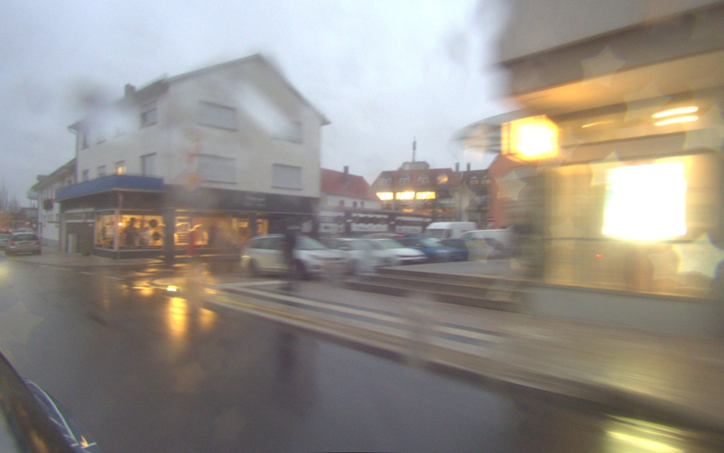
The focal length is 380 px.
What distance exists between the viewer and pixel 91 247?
24557mm

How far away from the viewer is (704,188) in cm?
547

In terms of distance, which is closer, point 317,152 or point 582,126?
point 582,126

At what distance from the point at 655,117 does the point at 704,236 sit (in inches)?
80.2

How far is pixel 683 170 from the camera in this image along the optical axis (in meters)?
5.89

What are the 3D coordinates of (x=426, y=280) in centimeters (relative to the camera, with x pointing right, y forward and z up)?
(165, 891, -127)

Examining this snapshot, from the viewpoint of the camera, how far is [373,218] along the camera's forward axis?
40219 mm

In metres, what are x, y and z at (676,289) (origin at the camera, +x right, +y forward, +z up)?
(4.90, 5.76, -0.96)

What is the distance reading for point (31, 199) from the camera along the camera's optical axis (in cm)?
5372

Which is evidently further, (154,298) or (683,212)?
(154,298)

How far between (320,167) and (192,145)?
30.2ft

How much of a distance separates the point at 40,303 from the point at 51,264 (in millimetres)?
14632

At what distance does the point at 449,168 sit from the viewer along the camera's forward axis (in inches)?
2953

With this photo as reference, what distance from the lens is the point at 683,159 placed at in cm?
589

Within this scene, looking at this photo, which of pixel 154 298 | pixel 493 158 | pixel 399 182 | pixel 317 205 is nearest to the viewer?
pixel 154 298

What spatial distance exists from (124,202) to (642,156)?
2394 centimetres

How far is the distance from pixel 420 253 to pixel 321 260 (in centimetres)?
583

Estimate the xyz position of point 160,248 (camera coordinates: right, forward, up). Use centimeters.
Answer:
(-1201, 2302, -141)

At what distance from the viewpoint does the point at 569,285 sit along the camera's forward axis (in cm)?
659

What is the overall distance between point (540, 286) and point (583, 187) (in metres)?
1.85

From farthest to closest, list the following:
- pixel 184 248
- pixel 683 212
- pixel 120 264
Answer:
pixel 184 248
pixel 120 264
pixel 683 212

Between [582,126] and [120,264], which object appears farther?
[120,264]

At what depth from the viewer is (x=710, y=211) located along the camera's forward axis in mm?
5429
